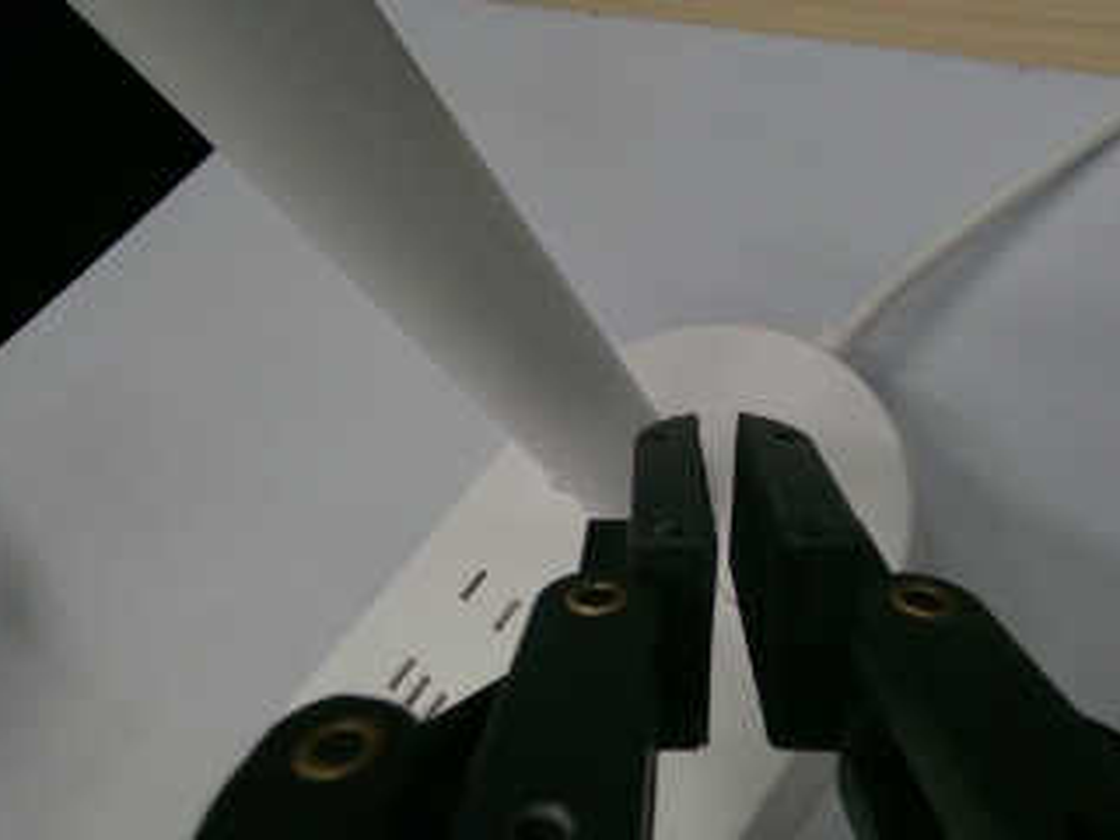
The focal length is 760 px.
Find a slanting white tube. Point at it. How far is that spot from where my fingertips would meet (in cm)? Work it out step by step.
Where the fingertips would meet: pixel (699, 464), depth ≈ 11.2 cm
Slanting white tube: pixel (292, 78), depth ≈ 7.2 cm
Forward = object depth − fingertip depth = 7.2 − 11.2 = -4.0 cm
Right of the fingertips ≈ -4.2 cm
Down from the fingertips ≈ -3.9 cm
Total distance = √(forward² + right² + down²) = √((-4.0)² + (-4.2)² + (-3.9)²) = 7.0 cm
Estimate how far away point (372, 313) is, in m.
0.29
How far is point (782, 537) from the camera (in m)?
0.07
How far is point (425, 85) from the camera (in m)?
0.08
